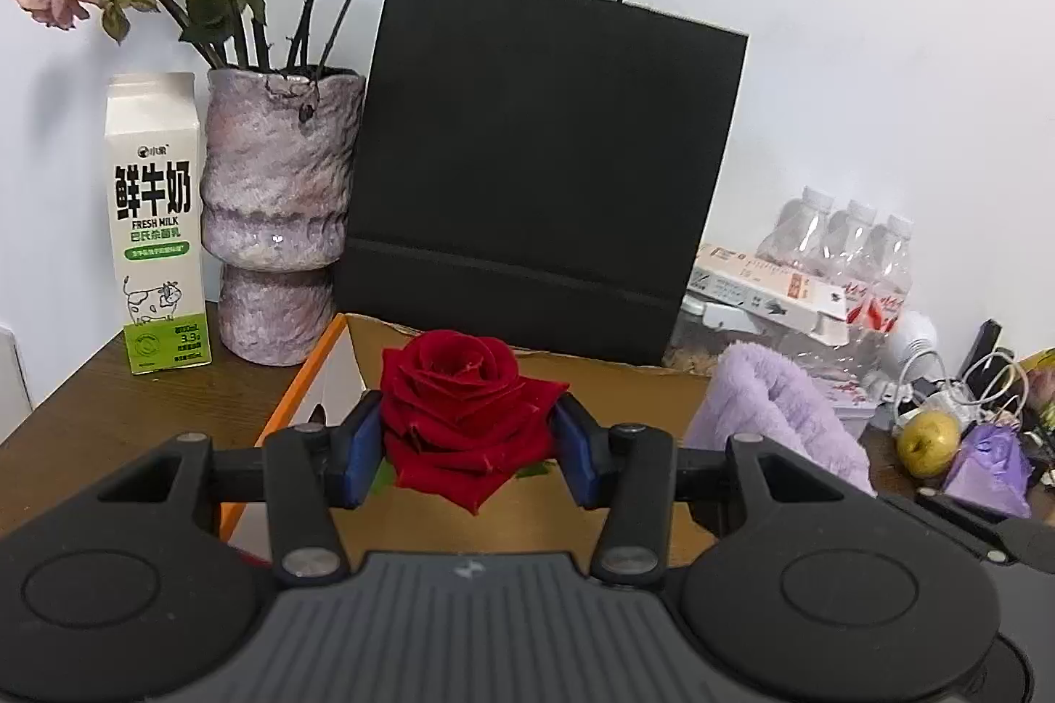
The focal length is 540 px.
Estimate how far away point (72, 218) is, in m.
0.512
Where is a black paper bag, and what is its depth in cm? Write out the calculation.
Location: (540, 165)
Endpoints: (359, 134), (710, 203)
Size in pixels = √((710 − 359)² + (203 − 134)²) = 358 px
Real size ≈ 24.5 cm
Depth = focal length × real size / size in pixels = 540 × 24.5 / 358 = 37.0 cm
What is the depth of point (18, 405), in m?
0.626
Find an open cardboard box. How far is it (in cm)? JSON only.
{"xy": [330, 361], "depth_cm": 34.8}
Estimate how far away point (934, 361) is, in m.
0.436
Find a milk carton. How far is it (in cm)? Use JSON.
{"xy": [159, 223], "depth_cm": 34.3}
